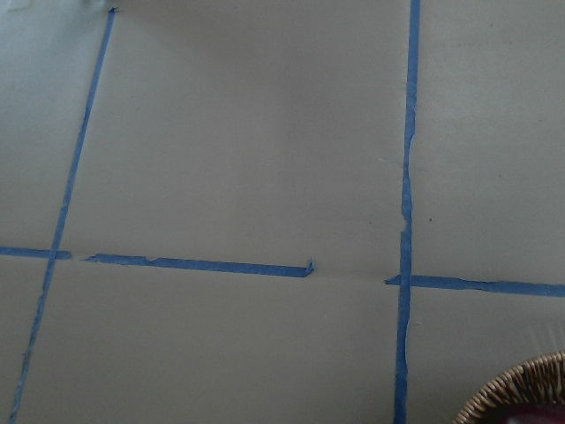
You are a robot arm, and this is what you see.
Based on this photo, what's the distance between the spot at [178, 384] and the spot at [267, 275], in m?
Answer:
0.137 m.
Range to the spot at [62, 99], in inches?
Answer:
21.5 in.
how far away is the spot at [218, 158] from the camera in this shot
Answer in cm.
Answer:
45.9 cm.
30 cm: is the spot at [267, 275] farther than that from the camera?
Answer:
Yes.
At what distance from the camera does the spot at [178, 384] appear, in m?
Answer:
0.400 m.
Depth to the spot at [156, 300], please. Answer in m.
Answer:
0.430 m.
